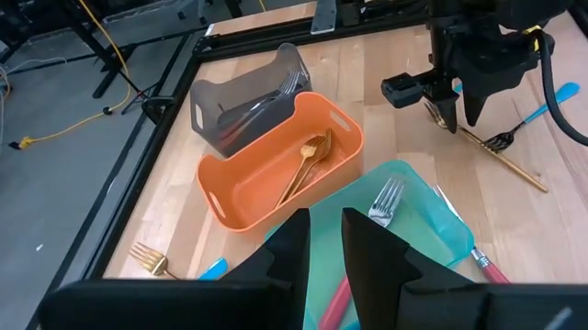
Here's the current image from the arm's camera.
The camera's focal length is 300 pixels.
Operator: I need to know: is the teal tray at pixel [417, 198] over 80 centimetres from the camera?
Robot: No.
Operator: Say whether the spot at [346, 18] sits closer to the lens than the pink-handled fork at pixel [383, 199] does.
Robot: No.
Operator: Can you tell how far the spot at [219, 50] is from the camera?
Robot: Its depth is about 69.5 centimetres.
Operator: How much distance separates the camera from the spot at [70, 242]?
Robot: Somewhere near 167.9 centimetres.
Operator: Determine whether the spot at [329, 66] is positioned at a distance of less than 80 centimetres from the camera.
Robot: Yes.
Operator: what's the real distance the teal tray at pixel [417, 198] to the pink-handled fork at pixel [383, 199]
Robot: I get 3.9 centimetres.
